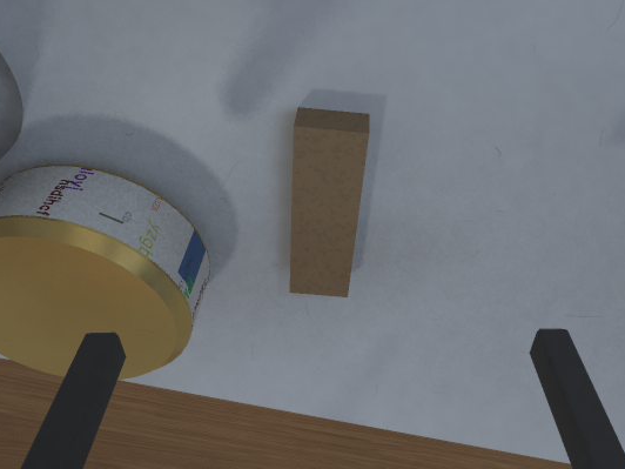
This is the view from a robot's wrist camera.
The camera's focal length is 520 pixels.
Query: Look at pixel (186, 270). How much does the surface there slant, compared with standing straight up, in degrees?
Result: 0
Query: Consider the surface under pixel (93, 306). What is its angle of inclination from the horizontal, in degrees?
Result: 0
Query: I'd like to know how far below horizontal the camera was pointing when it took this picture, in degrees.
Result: 46
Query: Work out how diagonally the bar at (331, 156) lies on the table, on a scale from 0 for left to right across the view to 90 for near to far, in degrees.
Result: 88
